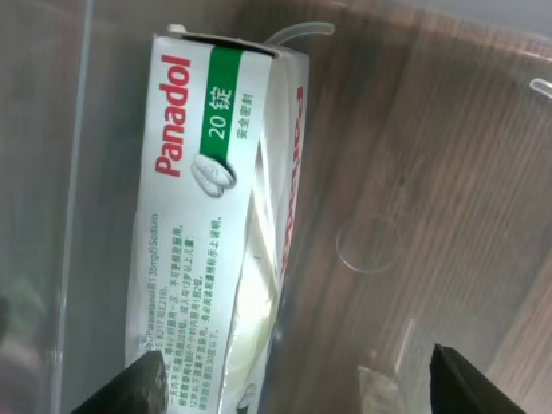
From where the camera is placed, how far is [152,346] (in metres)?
0.10

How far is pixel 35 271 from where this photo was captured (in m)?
0.17

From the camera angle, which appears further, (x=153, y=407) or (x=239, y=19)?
(x=239, y=19)

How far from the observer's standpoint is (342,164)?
136 mm

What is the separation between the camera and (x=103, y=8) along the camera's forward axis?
0.14 metres

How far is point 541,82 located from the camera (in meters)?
0.12

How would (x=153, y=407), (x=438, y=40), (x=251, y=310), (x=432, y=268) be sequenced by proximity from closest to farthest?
(x=153, y=407) < (x=251, y=310) < (x=438, y=40) < (x=432, y=268)

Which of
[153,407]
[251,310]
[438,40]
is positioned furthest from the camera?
[438,40]

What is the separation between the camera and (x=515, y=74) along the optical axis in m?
0.12

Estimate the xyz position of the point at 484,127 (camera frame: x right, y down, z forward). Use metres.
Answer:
(0.060, -0.023, 0.125)

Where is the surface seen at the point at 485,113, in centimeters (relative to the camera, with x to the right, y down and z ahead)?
(6.0, -2.7, 12.4)

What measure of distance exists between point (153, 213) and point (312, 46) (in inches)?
2.77

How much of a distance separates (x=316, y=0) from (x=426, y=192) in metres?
0.07

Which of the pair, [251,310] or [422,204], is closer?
[251,310]

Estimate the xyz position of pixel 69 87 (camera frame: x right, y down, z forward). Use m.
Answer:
(-0.068, -0.039, 0.144)

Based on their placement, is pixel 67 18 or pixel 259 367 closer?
pixel 259 367

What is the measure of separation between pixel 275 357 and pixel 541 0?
0.459ft

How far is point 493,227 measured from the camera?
0.13 meters

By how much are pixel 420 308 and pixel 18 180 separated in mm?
150

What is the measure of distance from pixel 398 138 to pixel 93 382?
15.7cm

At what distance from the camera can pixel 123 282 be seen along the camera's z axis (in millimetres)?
164

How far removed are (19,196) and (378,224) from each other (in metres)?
0.13

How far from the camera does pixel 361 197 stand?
13.8 centimetres
